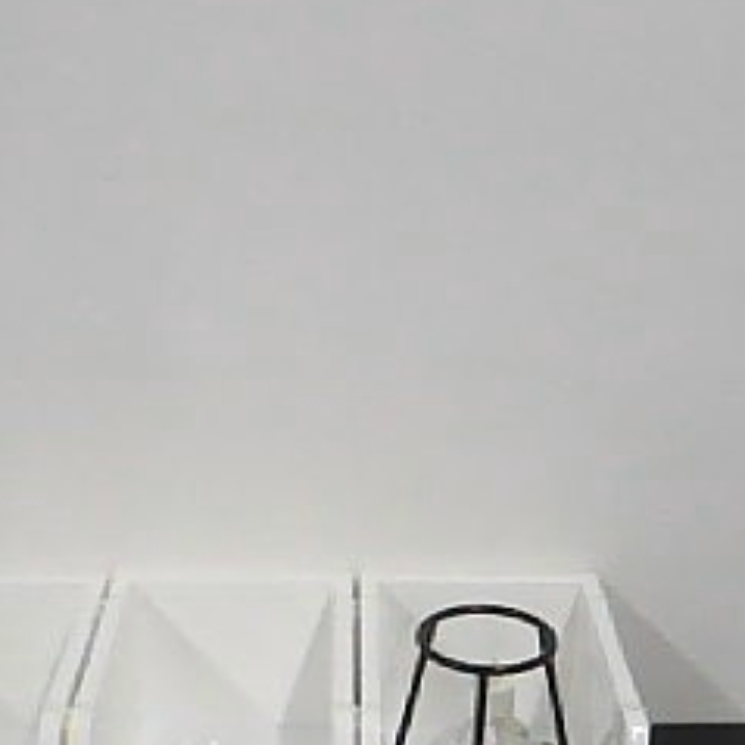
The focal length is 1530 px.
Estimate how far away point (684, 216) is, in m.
0.899
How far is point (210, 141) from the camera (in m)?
0.878
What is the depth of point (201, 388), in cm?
94.1
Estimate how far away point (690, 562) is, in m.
0.983
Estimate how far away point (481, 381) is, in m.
0.938
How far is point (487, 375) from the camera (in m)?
0.936
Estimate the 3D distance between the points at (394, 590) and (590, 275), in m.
0.231
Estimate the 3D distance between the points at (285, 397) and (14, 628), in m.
0.230
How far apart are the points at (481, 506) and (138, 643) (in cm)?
23.8
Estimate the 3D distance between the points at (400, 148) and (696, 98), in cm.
17.0
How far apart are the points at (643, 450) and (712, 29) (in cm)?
24.6
